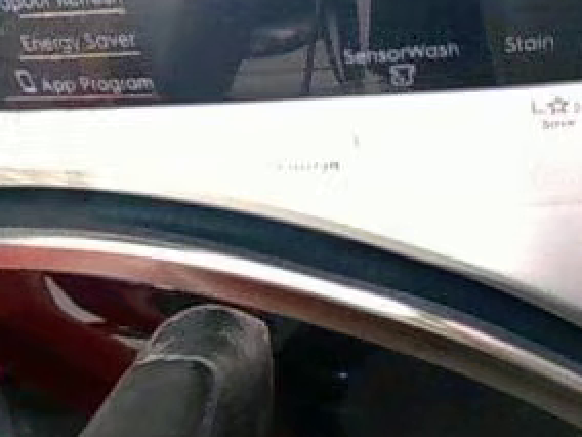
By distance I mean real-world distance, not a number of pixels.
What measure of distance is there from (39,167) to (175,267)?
0.155 ft

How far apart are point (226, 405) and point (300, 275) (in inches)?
6.56

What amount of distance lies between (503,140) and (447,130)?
0.013 metres

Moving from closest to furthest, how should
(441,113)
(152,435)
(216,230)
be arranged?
(152,435) < (441,113) < (216,230)

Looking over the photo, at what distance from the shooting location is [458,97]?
191 millimetres

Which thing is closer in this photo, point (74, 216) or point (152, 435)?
point (152, 435)

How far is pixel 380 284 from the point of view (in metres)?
0.237

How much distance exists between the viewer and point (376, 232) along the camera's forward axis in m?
0.234

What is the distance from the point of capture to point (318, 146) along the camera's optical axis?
0.212 metres

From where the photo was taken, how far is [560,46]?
0.578ft

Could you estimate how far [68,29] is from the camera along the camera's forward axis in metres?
0.200

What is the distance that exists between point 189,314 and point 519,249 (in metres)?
0.151

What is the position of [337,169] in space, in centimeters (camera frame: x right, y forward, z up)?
(1.2, 21.7, 1.2)

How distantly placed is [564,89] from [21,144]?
145 mm

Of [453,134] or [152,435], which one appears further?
[453,134]

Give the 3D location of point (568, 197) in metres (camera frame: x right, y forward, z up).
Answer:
(0.070, 0.206, 0.005)

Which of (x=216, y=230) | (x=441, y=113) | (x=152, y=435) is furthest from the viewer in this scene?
(x=216, y=230)

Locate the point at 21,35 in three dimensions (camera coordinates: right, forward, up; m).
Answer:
(-0.062, 0.204, 0.042)

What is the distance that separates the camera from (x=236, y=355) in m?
0.083

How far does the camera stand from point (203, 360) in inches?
3.14

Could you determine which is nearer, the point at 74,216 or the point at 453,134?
the point at 453,134

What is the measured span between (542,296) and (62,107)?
0.466 feet

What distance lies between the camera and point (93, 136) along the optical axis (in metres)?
0.229
